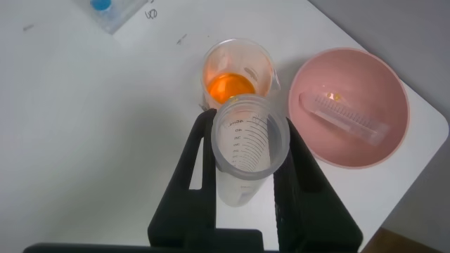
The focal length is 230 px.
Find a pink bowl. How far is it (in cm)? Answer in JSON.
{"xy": [346, 70], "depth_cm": 31.1}
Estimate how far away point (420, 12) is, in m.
0.271
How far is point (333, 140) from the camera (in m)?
0.331
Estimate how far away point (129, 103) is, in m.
0.334
